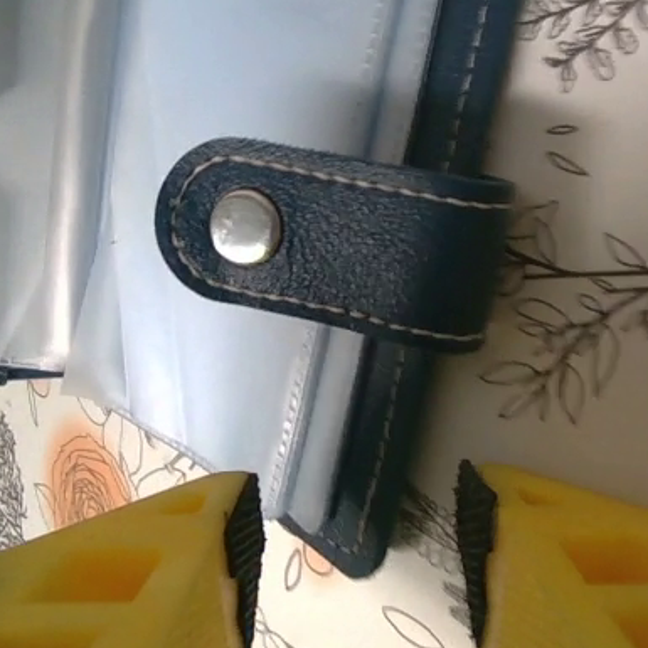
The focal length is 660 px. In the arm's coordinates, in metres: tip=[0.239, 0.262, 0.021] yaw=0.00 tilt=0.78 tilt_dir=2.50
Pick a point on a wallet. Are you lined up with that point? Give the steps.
Wallet: at (150, 138)
Going straight down, the gripper lands at: (382, 489)
Offset right in the image ~ -0.053 m
Offset up in the image ~ 0.058 m
Image right, in the arm's axes = (cos(yaw), sin(yaw)) = (cos(0.00), sin(0.00)) = (1.000, 0.000)
Image up, in the arm's axes = (-sin(yaw), cos(yaw)) = (0.000, 1.000)
Move = offset right * image right + offset up * image up = -0.053 * (1.000, 0.000) + 0.058 * (0.000, 1.000) = (-0.053, 0.058) m
Target = tip + move = (0.239, 0.262) + (-0.053, 0.058) = (0.186, 0.320) m
Length of the move = sqrt((-0.053)**2 + 0.058**2) = 0.079 m
Lined up (within 0.02 m)? 0.079 >= 0.02, so no
